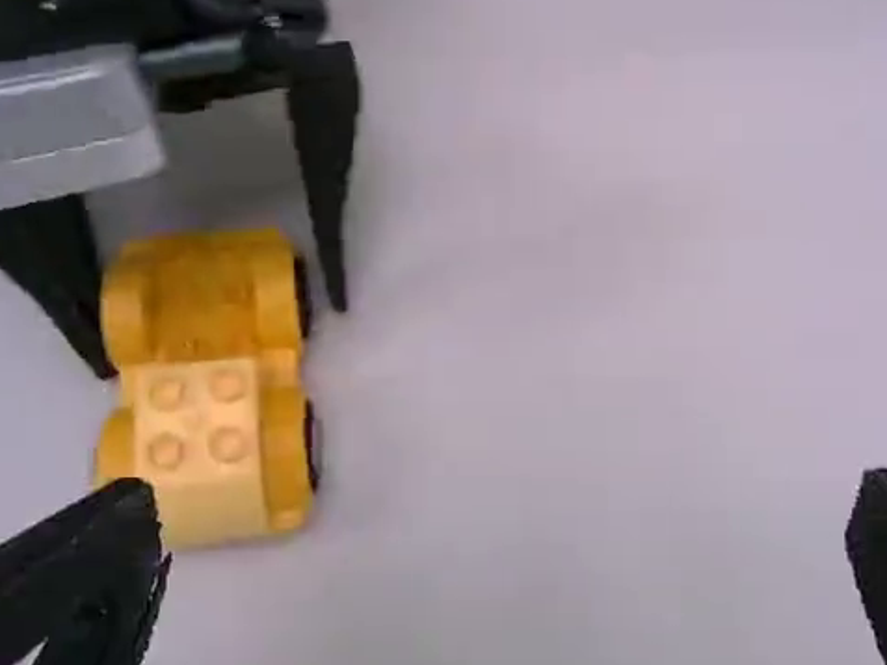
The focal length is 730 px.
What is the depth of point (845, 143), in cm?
30.9
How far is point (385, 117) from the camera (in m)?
0.280
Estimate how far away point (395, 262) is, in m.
0.259
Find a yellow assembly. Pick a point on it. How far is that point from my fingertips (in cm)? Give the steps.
Where the fingertips would meet: at (509, 515), depth ≈ 9.5 cm
Yellow assembly: at (211, 424), depth ≈ 19.3 cm
Forward = object depth - fingertip depth = 19.3 - 9.5 = 9.8 cm
Right of the fingertips ≈ -7.9 cm
Down from the fingertips ≈ 1.2 cm
Total distance = √(forward² + right² + down²) = √(9.8² + (-7.9)² + 1.2²) = 12.6 cm
